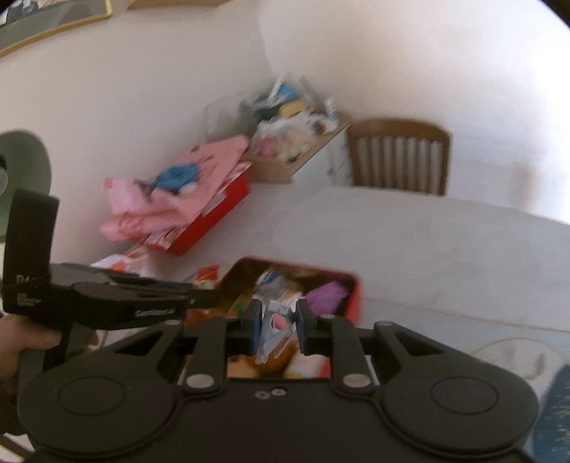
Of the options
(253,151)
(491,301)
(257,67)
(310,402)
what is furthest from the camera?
(257,67)

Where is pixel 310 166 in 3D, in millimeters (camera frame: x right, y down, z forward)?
(97, -237, 794)

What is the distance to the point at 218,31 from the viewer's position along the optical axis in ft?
2.443

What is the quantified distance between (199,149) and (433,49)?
3.128 feet

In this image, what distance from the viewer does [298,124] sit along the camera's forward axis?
77.5cm

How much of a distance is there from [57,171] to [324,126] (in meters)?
0.884

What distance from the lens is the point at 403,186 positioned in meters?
1.086

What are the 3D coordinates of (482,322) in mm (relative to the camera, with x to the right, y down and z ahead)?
(267, 104, 261)

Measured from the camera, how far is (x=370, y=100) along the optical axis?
97.9 cm

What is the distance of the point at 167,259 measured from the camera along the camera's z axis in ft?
1.823

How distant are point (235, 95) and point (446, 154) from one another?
2.703 ft

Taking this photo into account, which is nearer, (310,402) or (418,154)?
(310,402)

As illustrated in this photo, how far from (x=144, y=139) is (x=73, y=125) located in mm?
216

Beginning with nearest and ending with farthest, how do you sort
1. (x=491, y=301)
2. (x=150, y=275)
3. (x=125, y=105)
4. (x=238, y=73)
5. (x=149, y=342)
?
(x=149, y=342) → (x=491, y=301) → (x=150, y=275) → (x=125, y=105) → (x=238, y=73)

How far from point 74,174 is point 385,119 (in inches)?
43.17

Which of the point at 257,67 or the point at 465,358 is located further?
the point at 257,67

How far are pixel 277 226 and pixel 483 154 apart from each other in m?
0.979

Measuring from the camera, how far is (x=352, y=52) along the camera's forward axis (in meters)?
0.869

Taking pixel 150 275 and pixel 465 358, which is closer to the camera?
pixel 465 358

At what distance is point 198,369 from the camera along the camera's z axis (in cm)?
6.0

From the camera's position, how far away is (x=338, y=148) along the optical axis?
97.3 cm

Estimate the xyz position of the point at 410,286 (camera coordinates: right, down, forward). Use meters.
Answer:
(0.189, 0.063, 0.347)

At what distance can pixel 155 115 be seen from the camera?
24.88 inches
